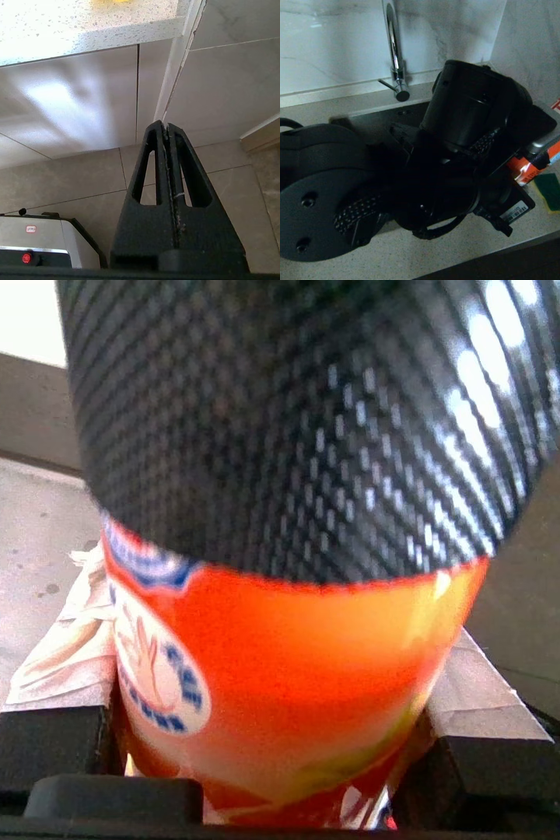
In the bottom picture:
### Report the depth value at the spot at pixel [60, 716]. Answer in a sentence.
The distance between the lens and the spot at pixel [60, 716] is 8 cm.

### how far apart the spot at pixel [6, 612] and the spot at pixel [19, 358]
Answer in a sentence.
The real-world distance between the spot at pixel [6, 612] and the spot at pixel [19, 358] is approximately 26 cm.

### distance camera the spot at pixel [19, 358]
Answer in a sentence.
The distance between the lens and the spot at pixel [19, 358] is 35 cm.

